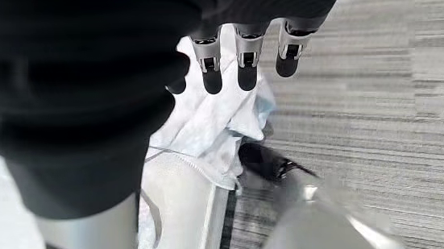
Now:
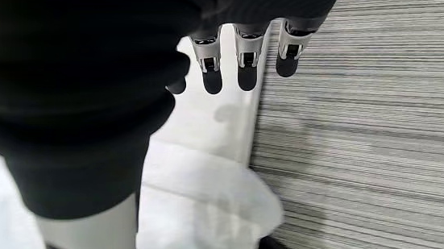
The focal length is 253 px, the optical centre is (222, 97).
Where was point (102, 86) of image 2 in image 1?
on the gripper
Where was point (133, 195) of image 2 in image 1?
on the gripper
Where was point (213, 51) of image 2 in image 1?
on the gripper
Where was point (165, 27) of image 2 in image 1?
on the gripper
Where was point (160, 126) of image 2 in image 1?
on the gripper
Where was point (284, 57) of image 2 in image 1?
on the gripper
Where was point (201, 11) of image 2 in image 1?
on the gripper
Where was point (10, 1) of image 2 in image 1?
on the gripper
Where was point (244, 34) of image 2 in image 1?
on the gripper
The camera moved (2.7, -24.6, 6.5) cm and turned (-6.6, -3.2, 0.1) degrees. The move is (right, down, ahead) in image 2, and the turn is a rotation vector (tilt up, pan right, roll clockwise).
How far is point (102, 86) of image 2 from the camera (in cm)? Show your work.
In image 1: it moves with the camera, so can't triangulate
Estimated depth ≈ 5.0 cm
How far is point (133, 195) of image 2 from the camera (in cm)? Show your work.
In image 1: it moves with the camera, so can't triangulate
Estimated depth ≈ 7.0 cm
